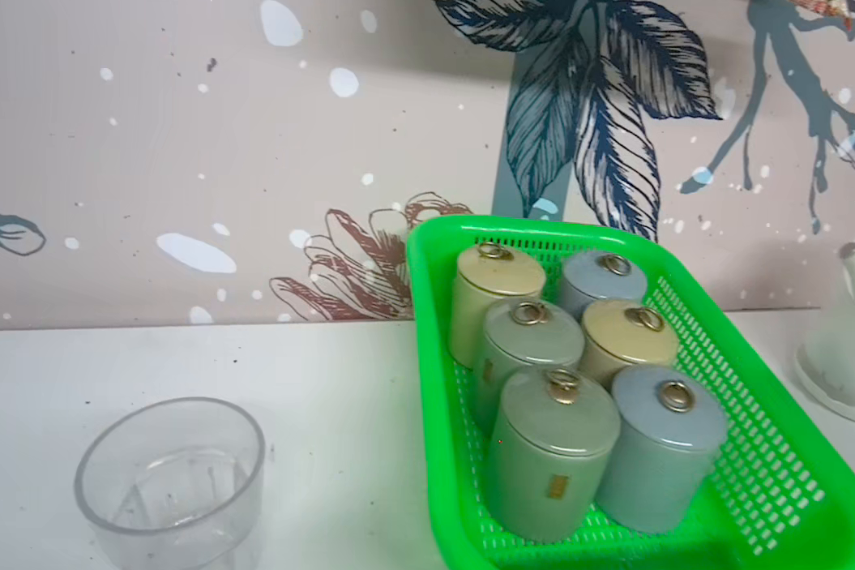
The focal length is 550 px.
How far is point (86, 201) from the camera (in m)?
0.453
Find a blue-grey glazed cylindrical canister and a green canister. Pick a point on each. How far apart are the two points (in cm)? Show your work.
Blue-grey glazed cylindrical canister: pixel (603, 275), depth ≈ 49.2 cm
Green canister: pixel (554, 430), depth ≈ 33.2 cm
Difference in the image plane ≈ 11.6 cm
Depth difference = 49.2 - 33.2 = 16.0 cm
Straight-line distance = √(difference in the image plane² + depth difference²) = √(11.6² + 16.0²) = 19.8 cm
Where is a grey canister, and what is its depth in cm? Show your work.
Pixel: (673, 417)
Edge pixels: (653, 533), (675, 371)
Span in the image = √((675 - 653)² + (533 - 371)²) = 163 px
True span ≈ 10.9 cm
Depth = focal length × true span / span in the image = 550 × 10.9 / 163 = 36.8 cm
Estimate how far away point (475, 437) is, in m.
0.440
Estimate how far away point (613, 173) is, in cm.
59.6
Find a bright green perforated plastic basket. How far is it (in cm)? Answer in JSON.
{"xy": [781, 532], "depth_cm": 36.4}
